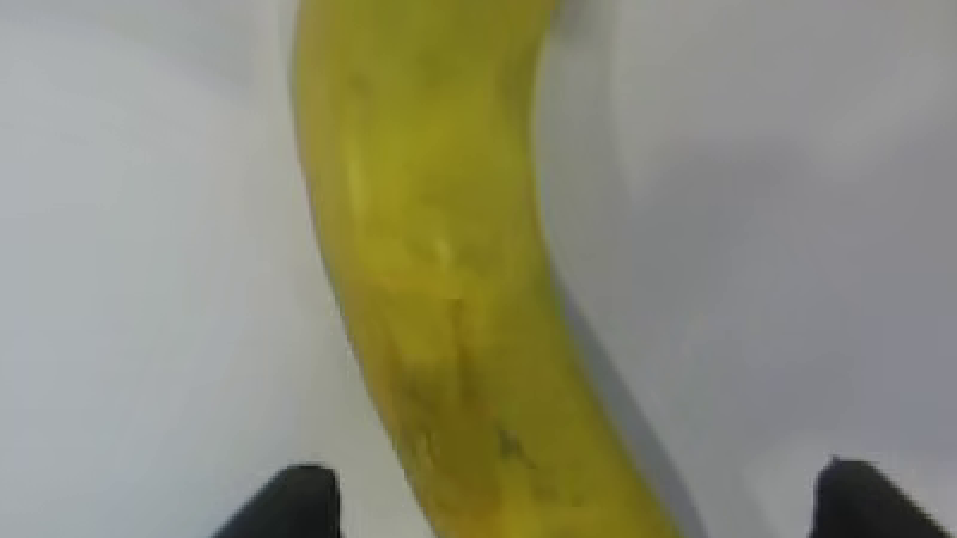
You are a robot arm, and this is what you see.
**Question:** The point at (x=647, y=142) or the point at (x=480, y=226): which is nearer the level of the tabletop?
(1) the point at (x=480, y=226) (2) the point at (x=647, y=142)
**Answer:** 2

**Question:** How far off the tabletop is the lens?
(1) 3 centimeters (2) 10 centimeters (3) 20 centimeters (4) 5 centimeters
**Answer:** 3

